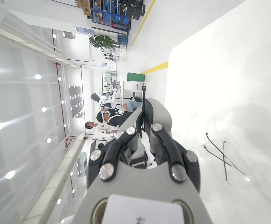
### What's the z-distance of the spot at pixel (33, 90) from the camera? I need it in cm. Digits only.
428.0

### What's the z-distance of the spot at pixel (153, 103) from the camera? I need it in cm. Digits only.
11.3

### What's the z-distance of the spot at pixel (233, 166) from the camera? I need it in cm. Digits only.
22.4

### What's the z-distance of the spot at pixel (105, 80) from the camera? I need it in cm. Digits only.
643.6

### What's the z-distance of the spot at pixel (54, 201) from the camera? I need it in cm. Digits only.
386.7

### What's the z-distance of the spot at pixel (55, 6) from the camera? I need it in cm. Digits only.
358.1

